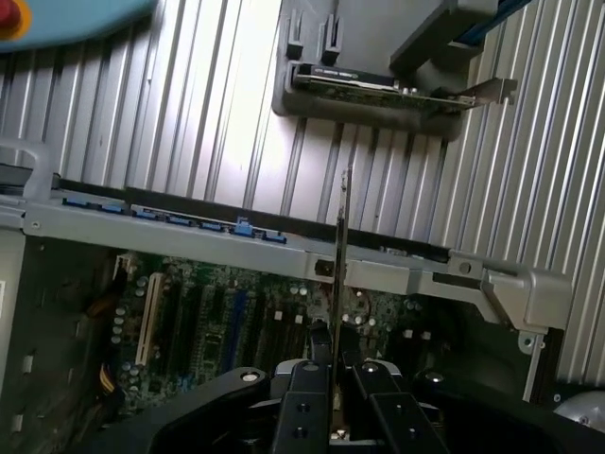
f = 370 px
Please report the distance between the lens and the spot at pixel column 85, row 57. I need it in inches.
13.8 inches.
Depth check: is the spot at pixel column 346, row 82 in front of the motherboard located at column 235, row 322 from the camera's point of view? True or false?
True.
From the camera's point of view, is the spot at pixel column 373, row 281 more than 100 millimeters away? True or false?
True.
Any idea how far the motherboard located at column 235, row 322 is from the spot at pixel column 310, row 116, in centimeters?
22.1 centimeters.
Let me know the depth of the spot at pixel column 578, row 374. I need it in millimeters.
439 millimeters.
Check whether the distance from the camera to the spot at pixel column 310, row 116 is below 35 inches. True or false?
True.
